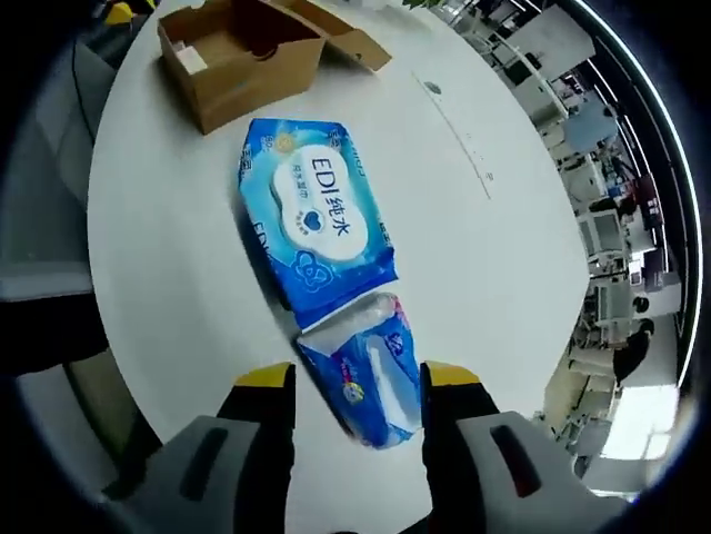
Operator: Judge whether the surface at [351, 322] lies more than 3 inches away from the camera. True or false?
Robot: true
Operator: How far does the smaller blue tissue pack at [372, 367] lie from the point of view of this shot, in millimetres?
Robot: about 169 millimetres
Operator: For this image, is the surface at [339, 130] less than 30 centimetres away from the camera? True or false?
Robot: true
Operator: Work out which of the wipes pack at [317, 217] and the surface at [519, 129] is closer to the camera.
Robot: the wipes pack at [317, 217]
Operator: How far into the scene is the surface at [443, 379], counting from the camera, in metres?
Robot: about 0.085 metres
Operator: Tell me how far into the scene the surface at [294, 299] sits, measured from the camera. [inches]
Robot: about 6.6 inches
